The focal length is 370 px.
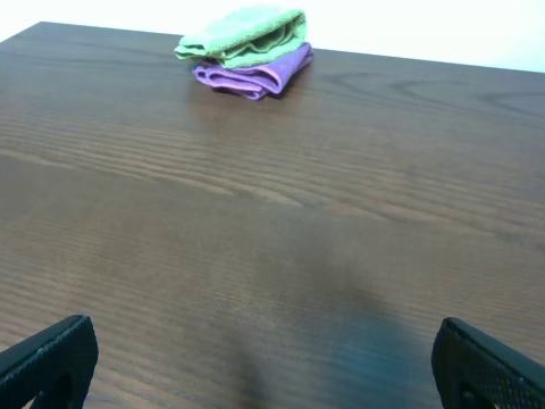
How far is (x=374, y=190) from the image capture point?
344mm

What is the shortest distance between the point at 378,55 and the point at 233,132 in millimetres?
298

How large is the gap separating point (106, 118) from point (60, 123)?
5.0 centimetres

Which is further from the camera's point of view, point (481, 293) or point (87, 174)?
point (87, 174)

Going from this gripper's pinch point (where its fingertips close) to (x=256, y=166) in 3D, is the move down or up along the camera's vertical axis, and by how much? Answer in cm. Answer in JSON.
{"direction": "up", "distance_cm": 7.1}

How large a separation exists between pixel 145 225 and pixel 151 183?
0.174ft

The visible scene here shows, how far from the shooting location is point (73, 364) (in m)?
0.08

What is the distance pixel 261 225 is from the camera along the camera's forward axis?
30.8 centimetres

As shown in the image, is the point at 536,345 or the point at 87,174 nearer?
the point at 536,345

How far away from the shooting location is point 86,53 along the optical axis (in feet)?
1.78

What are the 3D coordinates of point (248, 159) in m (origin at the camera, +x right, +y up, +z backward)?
(-0.025, 0.045, -0.371)

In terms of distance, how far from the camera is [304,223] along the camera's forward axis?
31.2 centimetres

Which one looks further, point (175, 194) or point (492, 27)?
point (492, 27)

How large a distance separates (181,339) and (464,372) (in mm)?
191

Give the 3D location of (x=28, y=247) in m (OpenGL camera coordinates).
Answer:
(-0.193, -0.034, -0.284)

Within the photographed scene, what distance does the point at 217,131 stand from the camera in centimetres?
40.6

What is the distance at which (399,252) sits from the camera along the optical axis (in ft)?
0.96

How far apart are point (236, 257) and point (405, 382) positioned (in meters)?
0.14

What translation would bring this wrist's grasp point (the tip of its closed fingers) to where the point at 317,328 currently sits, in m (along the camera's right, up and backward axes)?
(0.033, -0.048, -0.150)

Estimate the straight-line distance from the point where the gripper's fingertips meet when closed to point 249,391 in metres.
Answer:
0.14

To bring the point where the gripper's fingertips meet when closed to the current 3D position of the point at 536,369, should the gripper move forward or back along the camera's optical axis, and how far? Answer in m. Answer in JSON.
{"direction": "back", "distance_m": 0.027}

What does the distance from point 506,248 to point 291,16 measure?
1.137ft

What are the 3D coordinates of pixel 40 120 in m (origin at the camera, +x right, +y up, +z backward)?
(-0.266, 0.096, -0.411)

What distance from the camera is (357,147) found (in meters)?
0.39

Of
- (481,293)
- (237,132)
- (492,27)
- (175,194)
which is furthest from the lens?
(492,27)

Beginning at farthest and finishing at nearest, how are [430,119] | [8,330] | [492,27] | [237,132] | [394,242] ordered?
[492,27]
[430,119]
[237,132]
[394,242]
[8,330]

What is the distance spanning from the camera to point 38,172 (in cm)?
34.8
